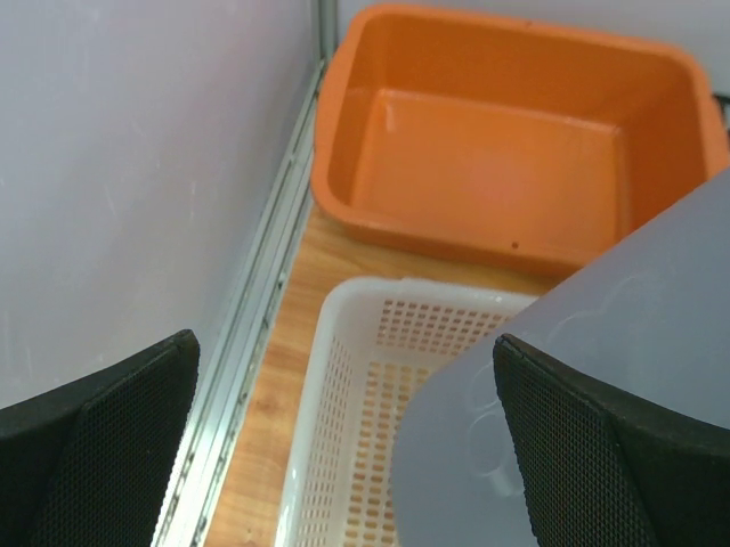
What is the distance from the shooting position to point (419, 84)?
0.61m

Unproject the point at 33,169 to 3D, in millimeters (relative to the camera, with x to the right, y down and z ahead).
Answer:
(-154, -49, 222)

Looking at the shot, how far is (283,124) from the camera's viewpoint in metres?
0.60

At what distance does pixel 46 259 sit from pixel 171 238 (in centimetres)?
13.5

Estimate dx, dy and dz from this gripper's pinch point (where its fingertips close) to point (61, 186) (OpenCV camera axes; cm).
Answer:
(-14.8, -6.4, 9.4)

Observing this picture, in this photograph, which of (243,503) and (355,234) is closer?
(243,503)

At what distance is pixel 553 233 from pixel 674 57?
0.22 meters

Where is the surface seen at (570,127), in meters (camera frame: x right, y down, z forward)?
(0.253, -0.180, 0.615)

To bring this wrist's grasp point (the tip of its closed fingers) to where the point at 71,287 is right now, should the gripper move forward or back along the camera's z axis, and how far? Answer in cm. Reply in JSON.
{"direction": "forward", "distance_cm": 12.0}

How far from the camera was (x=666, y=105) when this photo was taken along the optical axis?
54.7 centimetres

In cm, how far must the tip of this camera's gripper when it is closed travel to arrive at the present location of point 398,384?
34.4

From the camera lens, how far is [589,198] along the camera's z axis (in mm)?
577

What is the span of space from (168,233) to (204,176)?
2.72 inches

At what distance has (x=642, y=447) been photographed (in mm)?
76

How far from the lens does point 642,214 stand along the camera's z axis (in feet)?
1.79

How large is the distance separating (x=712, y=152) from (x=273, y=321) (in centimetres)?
46.6

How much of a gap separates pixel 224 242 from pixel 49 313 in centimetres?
24.4

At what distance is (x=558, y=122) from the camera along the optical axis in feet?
2.02

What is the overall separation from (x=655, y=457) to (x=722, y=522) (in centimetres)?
1.3

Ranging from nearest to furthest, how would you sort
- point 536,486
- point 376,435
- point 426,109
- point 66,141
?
1. point 536,486
2. point 66,141
3. point 376,435
4. point 426,109

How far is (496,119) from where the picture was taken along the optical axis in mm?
616

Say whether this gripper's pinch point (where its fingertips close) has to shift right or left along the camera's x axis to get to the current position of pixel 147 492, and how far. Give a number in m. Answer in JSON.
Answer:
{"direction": "left", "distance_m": 0.044}

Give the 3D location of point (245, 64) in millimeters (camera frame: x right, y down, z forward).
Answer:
(-109, -190, 444)

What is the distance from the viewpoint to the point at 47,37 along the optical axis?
0.21m

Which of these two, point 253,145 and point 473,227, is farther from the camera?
point 473,227

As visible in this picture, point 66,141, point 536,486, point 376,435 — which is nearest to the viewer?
point 536,486

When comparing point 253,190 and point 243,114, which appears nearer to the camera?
point 243,114
